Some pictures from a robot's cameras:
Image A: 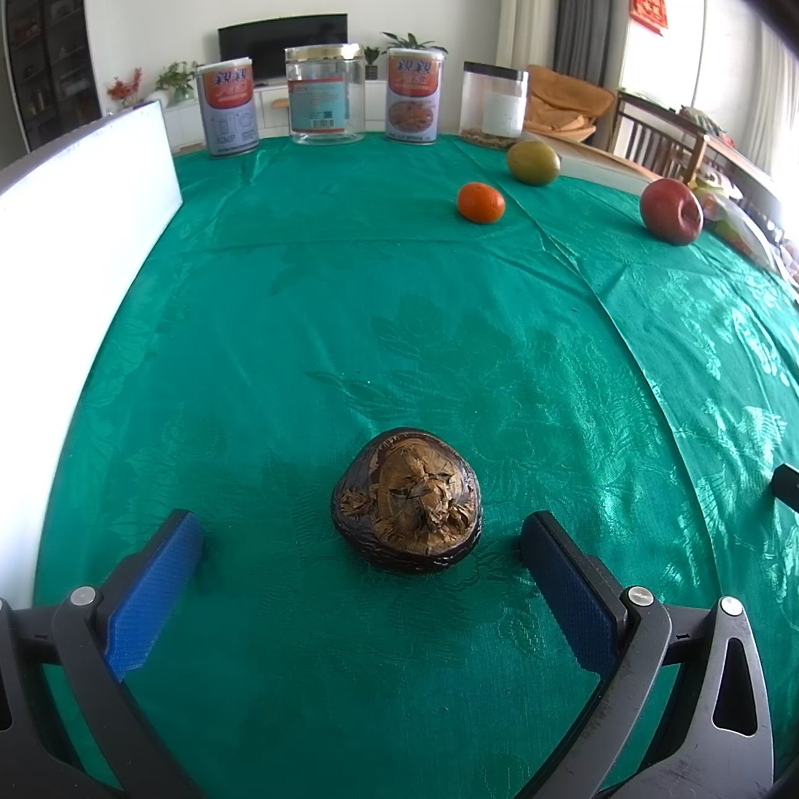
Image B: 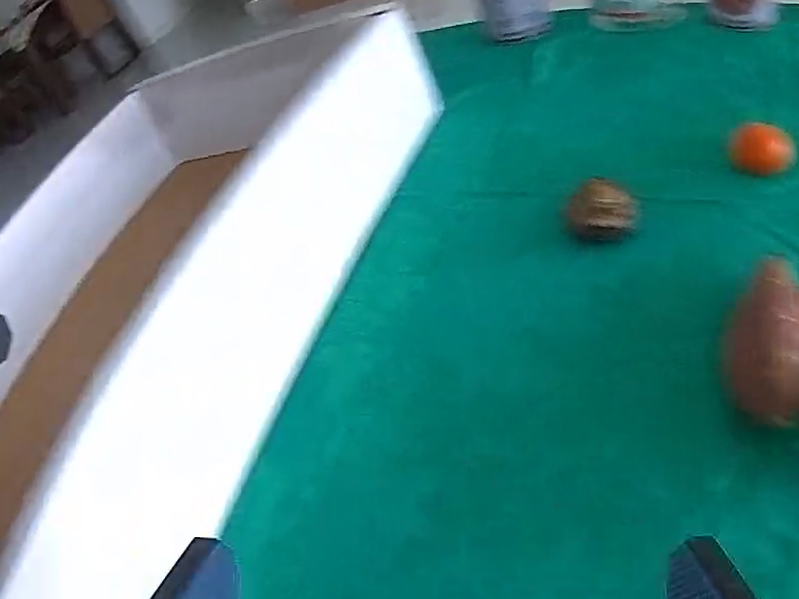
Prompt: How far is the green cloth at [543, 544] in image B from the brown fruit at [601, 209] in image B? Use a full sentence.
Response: The green cloth at [543, 544] in image B and the brown fruit at [601, 209] in image B are 17.9 cm apart.

